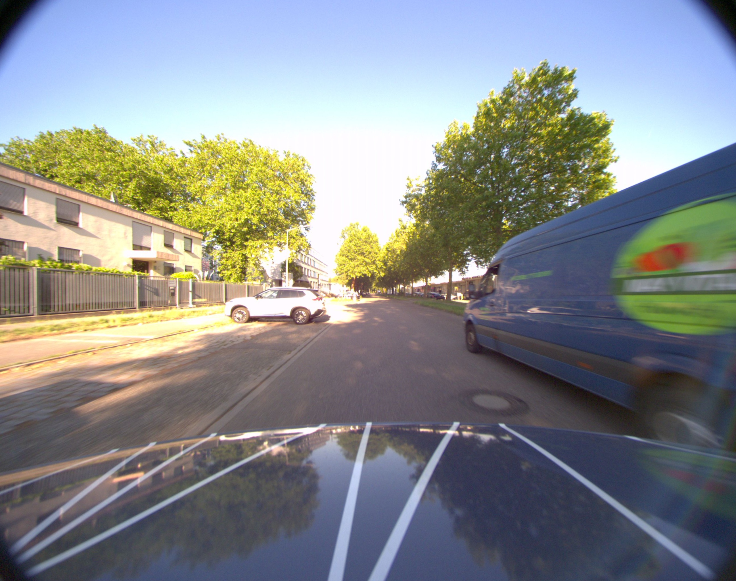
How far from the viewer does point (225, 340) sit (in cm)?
850

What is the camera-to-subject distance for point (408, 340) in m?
9.75

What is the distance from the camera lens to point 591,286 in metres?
2.87

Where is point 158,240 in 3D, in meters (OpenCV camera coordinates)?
(-17.52, -4.38, 21.44)

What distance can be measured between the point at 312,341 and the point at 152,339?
4907mm

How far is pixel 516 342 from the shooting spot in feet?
13.6

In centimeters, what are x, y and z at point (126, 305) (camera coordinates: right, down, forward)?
(-1314, 67, 1399)

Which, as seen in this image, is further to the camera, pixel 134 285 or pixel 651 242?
pixel 134 285

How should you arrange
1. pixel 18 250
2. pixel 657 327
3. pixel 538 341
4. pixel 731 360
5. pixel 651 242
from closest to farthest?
1. pixel 731 360
2. pixel 657 327
3. pixel 651 242
4. pixel 538 341
5. pixel 18 250

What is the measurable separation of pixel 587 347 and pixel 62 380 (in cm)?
813

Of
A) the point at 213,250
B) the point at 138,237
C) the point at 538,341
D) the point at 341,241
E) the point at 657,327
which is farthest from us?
the point at 341,241

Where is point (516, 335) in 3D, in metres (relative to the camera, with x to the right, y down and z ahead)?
(2.38, 0.68, 4.20)

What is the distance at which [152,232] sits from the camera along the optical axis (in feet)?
68.6

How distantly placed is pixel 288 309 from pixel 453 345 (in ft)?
23.5

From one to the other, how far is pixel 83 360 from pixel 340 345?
5874mm

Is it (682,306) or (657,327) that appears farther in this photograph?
(657,327)

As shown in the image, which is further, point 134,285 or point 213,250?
point 213,250

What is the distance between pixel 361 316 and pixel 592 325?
46.9ft

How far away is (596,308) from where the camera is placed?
2.77m

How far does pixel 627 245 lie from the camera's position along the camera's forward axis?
2.54 meters

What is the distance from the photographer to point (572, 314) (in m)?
3.09

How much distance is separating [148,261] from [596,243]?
2675 centimetres

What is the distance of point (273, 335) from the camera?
964 centimetres
